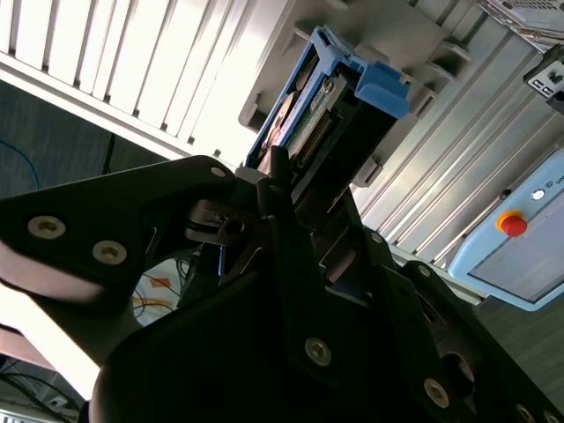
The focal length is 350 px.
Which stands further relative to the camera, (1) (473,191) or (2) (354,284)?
(1) (473,191)

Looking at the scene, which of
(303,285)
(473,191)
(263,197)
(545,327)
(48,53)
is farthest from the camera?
(545,327)

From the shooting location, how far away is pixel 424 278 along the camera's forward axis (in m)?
0.117

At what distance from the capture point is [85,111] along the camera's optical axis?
1.525 feet

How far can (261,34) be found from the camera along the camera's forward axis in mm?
411

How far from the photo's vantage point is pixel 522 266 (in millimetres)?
549

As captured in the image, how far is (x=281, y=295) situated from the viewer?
7.6cm

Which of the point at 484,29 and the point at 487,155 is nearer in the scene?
the point at 484,29

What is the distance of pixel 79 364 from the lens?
0.065 meters

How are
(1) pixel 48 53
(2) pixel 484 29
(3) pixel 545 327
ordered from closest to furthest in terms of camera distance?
(2) pixel 484 29 → (1) pixel 48 53 → (3) pixel 545 327

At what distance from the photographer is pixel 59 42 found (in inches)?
16.57

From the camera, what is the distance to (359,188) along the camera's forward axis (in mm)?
514

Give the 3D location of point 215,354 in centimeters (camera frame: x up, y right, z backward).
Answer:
(-2.7, -1.2, -6.5)

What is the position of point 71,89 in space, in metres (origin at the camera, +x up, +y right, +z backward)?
(0.156, -0.273, -0.449)

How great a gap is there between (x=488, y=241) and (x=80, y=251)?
558 millimetres

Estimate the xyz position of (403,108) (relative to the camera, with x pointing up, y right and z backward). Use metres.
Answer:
(0.034, 0.041, -0.117)

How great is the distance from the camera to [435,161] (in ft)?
1.603

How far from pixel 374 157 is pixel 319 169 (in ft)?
1.203

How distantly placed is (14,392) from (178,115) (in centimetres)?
92.5

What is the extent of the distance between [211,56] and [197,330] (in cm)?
42.1

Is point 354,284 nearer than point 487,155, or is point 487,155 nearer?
point 354,284

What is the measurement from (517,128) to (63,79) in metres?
0.599

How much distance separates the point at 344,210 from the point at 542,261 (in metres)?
0.568
